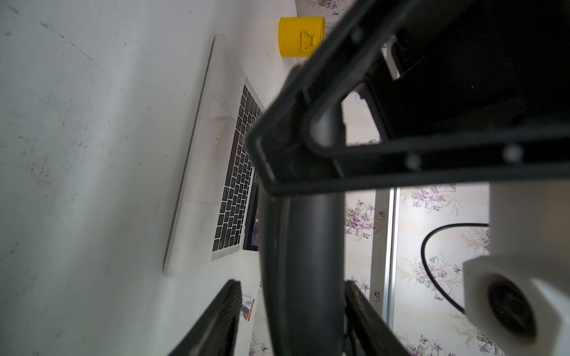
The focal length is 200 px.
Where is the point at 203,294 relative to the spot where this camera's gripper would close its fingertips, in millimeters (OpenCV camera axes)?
(-133, 125, 223)

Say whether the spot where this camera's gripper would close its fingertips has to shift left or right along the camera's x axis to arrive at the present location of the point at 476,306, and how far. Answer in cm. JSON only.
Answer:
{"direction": "right", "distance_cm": 8.3}

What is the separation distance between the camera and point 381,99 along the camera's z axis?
0.101 m

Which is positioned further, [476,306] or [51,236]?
[51,236]

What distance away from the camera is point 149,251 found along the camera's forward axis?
0.685ft

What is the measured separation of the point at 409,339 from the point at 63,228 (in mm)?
789

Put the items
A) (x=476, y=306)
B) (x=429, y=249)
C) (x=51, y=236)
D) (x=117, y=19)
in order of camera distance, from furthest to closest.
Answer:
(x=429, y=249) → (x=117, y=19) → (x=51, y=236) → (x=476, y=306)

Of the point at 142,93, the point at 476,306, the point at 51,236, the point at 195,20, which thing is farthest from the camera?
the point at 195,20

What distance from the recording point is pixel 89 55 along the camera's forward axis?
140mm

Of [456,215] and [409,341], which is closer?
[409,341]

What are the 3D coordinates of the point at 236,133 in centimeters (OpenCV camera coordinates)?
(-8.7, -7.0, 34.9)

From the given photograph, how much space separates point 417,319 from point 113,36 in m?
0.834

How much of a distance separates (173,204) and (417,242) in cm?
68.3

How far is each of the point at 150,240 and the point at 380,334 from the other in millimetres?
225

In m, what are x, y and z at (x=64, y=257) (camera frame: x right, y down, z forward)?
(-0.156, 0.053, 0.140)

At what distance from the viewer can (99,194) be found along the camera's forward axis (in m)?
0.157

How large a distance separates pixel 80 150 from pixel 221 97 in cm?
18.2

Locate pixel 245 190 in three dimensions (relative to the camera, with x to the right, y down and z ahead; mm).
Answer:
(-84, 28, 415)

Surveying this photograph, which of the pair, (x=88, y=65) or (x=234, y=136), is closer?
(x=88, y=65)

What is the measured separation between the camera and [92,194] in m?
0.153

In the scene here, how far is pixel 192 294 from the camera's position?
11.35 inches

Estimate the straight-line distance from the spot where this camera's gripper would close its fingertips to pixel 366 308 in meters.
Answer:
0.036

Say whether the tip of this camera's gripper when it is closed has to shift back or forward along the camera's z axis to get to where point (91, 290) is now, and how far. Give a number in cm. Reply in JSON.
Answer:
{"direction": "forward", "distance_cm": 6.4}

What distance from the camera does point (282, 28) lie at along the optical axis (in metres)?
0.518

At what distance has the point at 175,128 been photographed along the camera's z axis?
223 mm

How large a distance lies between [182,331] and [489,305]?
0.334 meters

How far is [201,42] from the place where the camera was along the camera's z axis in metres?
0.247
